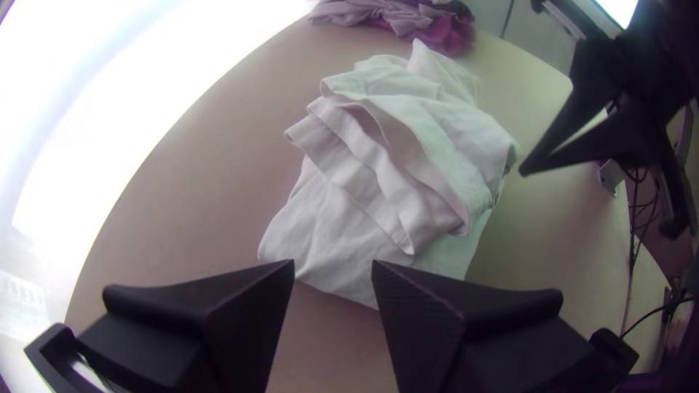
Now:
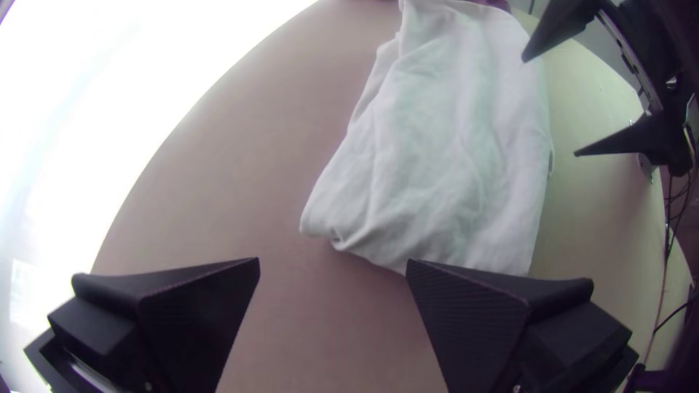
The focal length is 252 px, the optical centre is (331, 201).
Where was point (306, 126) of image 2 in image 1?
[268, 162]
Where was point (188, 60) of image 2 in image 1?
[165, 84]
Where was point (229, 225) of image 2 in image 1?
[200, 251]
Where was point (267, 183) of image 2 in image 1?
[232, 215]
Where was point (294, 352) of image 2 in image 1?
hidden
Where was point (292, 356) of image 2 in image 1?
hidden
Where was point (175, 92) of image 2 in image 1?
[152, 115]
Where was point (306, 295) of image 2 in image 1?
hidden
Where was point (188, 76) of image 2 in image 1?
[164, 99]
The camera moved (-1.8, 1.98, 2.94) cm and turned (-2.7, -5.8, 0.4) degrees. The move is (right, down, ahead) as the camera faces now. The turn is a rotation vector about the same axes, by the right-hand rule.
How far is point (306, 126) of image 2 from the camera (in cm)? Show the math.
In image 1: (268, 162)
Lens distortion: small
With the camera's turn undone = (268, 162) rotated by (2.7, 5.8, -0.4) degrees = (294, 151)
Parallax in y = 151 − 126 = 25 px
Pixels from centre = 151 − 201 = -50 px
Depth = (focal length × move down − pixels from centre × move ahead) ÷ parallax = (252 × 1.98 − (-50) × 2.94) ÷ 25 = (498.96 − (-147)) ÷ 25 = 645.96 ÷ 25 = 25.8 cm
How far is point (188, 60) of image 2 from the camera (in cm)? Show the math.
In image 1: (165, 84)
Lens distortion: too large to triangulate
Depth by eye ≈ 36.1 cm
